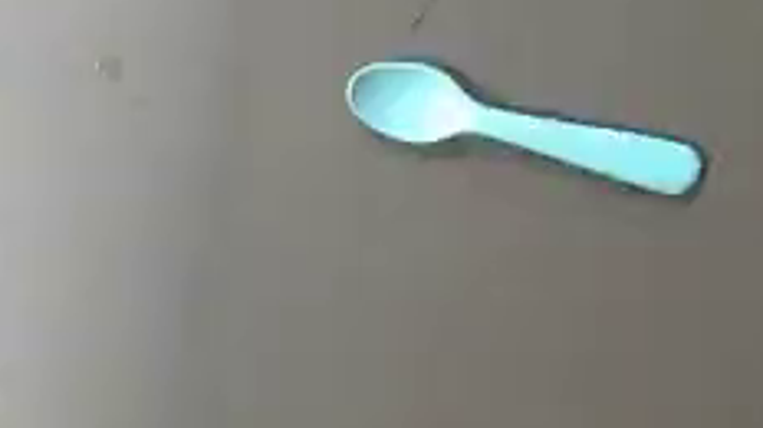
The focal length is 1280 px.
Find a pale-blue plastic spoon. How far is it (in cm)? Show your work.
Location: (521, 136)
Edges: (346, 83), (700, 184)
Size in the image = √((700 - 346)² + (184 - 83)²) = 368 px
True size ≈ 16.2 cm
Depth = focal length × true size / size in the image = 1280 × 16.2 / 368 = 56.3 cm
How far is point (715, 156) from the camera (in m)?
0.558
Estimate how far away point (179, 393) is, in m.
0.590
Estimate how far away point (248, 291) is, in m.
0.578
